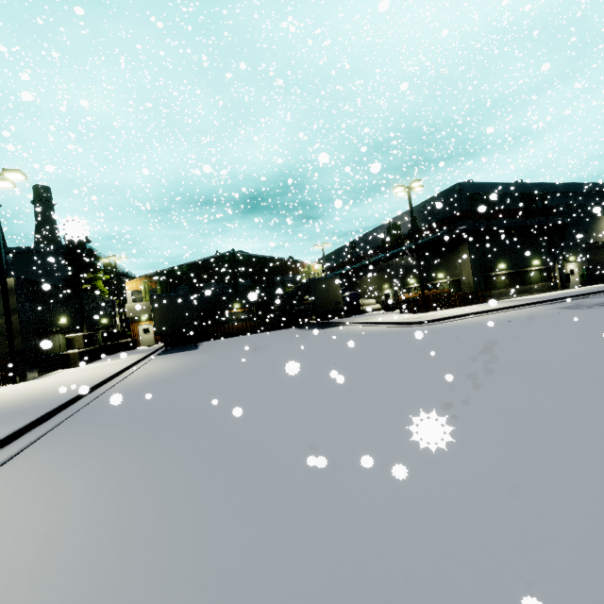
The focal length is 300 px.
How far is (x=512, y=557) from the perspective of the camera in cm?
216

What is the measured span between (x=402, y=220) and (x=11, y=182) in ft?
108

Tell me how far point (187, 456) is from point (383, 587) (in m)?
3.33

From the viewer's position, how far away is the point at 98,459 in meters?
4.83

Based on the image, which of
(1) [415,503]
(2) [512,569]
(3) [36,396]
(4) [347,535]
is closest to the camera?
(2) [512,569]

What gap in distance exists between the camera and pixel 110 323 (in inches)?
1118

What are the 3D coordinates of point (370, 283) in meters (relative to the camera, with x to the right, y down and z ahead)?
(9.86, -2.65, 43.53)

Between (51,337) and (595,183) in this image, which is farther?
(595,183)

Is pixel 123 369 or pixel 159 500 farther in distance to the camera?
pixel 123 369

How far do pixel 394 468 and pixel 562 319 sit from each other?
1440cm

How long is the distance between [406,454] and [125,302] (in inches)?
3030

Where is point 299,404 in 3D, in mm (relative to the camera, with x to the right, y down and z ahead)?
(-48, 2105, 6207)

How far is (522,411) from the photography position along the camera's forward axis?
447cm

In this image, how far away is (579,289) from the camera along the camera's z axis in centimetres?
2720

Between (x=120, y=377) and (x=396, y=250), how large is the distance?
98.5 ft

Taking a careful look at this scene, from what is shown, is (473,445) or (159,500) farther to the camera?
(473,445)

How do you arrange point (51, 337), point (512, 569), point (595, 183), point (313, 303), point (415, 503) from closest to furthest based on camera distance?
point (512, 569) < point (415, 503) < point (51, 337) < point (313, 303) < point (595, 183)

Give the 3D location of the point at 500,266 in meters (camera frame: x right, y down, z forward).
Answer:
(18.39, -3.28, 27.95)

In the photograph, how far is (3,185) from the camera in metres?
14.9

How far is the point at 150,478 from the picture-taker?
399 centimetres

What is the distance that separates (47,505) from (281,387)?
4.87 metres

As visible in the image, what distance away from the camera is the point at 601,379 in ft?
17.5

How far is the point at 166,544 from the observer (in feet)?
9.02
